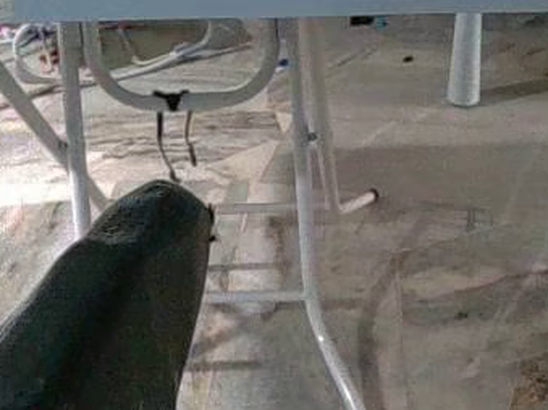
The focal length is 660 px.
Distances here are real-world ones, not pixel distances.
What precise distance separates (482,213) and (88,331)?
119.6 cm

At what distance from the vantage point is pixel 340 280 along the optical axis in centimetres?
110.7

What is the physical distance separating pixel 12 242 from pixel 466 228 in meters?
0.840

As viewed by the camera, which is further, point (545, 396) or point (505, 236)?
point (505, 236)

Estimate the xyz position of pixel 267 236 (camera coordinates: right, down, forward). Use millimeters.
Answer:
(-11, 57, 1222)

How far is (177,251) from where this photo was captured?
0.290 feet

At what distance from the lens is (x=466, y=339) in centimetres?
97.7

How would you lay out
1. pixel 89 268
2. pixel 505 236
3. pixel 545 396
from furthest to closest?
pixel 505 236, pixel 545 396, pixel 89 268

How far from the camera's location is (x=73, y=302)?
0.225 ft

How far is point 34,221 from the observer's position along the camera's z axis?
134.1cm

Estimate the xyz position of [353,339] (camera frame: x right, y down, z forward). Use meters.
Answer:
(0.120, 0.204, 1.005)

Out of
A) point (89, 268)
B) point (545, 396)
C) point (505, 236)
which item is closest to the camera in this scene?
point (89, 268)

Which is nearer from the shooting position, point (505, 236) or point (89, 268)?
point (89, 268)

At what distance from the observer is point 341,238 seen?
3.894 feet

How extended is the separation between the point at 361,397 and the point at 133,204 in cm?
88.9

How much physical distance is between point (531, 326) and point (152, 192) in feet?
3.258

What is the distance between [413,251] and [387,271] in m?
0.068

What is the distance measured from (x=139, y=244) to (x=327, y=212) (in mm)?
1173

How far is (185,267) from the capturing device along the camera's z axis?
0.093 metres

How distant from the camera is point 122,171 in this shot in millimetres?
1456

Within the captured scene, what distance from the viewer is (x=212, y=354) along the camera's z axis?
1.024m

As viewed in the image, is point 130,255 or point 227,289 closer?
point 130,255

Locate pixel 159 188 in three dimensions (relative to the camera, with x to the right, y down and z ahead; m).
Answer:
(-0.016, -0.002, 0.097)
